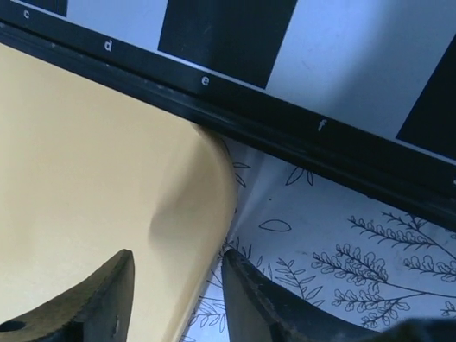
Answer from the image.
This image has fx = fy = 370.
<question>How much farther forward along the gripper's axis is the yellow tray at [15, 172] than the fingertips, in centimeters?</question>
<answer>About 5.3 centimeters.</answer>
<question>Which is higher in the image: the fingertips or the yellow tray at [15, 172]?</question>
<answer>The yellow tray at [15, 172].</answer>
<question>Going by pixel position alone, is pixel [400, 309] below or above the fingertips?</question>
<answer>Below.</answer>
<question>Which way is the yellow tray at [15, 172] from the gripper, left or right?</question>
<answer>Left.</answer>
